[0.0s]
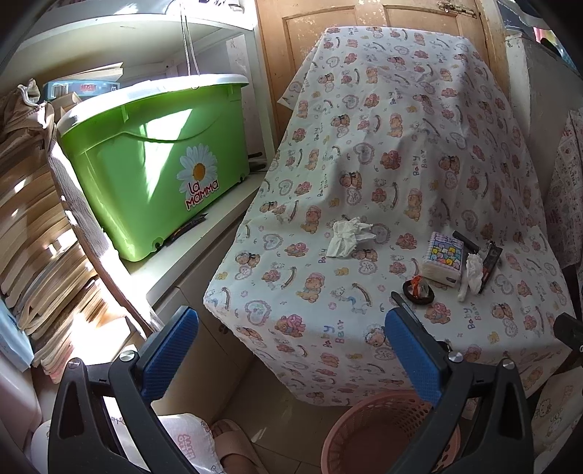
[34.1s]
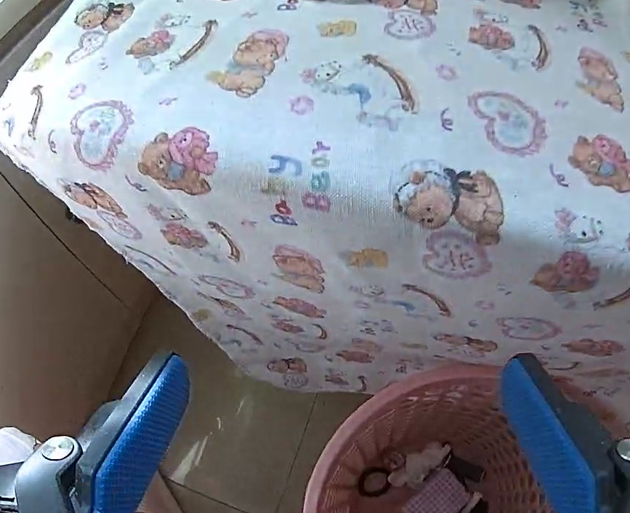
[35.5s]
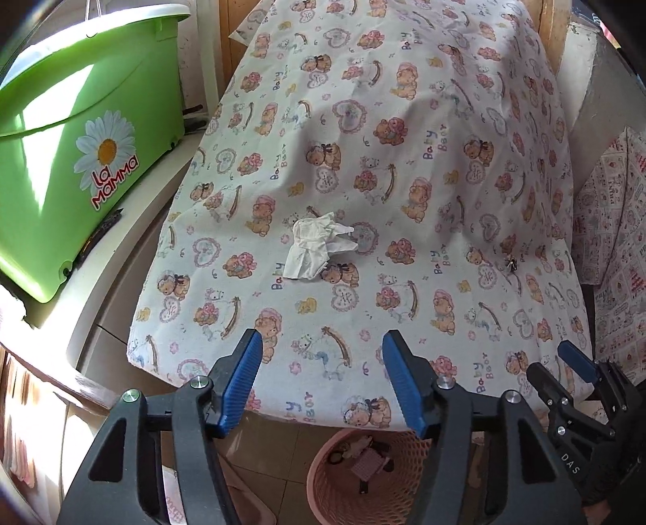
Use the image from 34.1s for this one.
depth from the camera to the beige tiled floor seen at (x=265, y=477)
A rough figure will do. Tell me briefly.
It's about 48 centimeters away.
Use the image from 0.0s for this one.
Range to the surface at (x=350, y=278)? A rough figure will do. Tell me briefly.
It's about 27 centimeters away.
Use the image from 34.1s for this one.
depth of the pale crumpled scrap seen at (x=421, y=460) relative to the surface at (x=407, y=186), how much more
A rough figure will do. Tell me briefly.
Approximately 33 centimeters.
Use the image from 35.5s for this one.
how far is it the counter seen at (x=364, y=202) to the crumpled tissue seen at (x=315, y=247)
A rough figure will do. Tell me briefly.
I'd say 7 centimeters.
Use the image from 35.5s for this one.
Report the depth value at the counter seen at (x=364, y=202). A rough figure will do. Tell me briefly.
The counter seen at (x=364, y=202) sits about 25 centimeters away.
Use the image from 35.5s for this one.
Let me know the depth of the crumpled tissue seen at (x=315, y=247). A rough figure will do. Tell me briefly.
It's 23 centimeters away.
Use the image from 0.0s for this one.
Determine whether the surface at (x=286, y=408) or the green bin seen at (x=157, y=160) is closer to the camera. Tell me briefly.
Closer: the green bin seen at (x=157, y=160)
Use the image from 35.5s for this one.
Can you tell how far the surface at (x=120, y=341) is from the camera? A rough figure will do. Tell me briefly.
24 centimeters or so.
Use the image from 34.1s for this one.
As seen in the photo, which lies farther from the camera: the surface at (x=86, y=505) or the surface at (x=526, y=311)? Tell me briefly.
The surface at (x=526, y=311) is deeper.
